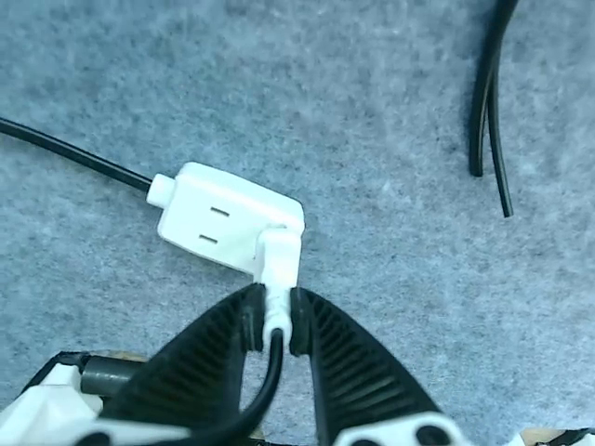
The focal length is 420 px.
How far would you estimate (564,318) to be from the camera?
0.643ft

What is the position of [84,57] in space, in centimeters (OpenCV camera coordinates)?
(-7.3, -5.4, 13.6)

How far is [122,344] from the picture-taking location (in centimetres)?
19.2

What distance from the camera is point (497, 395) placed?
0.218m

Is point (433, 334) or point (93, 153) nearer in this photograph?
point (93, 153)

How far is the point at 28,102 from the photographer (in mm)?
142

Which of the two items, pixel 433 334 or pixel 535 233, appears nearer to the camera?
pixel 535 233

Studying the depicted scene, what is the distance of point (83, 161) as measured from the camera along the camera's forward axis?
148 millimetres

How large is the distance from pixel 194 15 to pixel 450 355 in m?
0.181

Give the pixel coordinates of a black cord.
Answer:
[73, 152]

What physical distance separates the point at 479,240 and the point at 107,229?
0.493ft

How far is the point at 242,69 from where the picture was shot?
5.49 inches

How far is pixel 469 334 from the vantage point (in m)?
0.198

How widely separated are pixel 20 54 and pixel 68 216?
59mm

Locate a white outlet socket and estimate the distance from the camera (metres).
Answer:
[224,221], 0.147 metres

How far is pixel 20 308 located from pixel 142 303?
0.052m

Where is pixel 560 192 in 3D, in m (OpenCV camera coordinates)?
(0.099, -0.012, 0.166)

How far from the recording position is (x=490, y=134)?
0.152 meters

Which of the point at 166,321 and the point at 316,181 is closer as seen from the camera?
the point at 316,181

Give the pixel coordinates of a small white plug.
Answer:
[279, 265]
